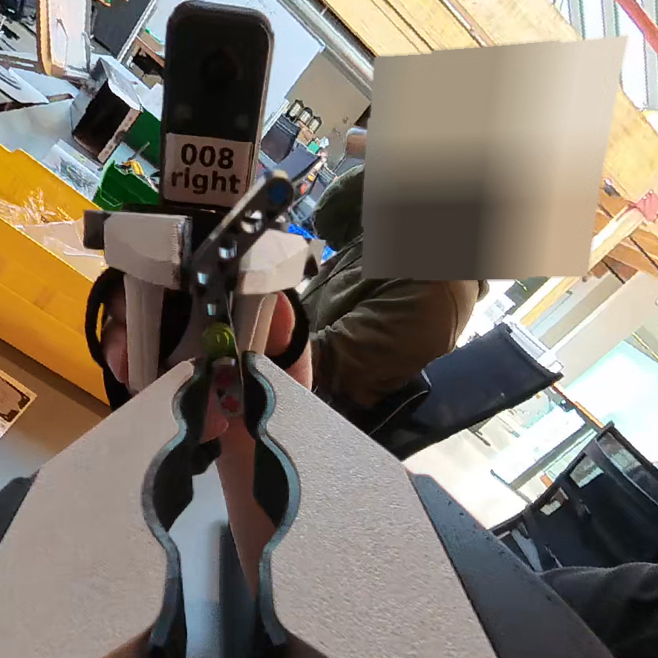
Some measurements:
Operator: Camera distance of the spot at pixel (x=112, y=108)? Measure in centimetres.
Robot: About 129.2 cm from the camera.
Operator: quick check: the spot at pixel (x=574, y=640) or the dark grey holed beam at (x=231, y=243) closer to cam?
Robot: The spot at pixel (x=574, y=640) is nearer the lens.
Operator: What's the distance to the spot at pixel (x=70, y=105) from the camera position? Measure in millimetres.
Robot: I'd estimate 1527 mm.
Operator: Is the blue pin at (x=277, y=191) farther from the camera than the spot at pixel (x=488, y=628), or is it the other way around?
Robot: The more distant is the blue pin at (x=277, y=191).
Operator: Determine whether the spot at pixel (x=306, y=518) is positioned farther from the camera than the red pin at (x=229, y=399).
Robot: No
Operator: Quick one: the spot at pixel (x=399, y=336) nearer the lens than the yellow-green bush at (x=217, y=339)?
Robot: No
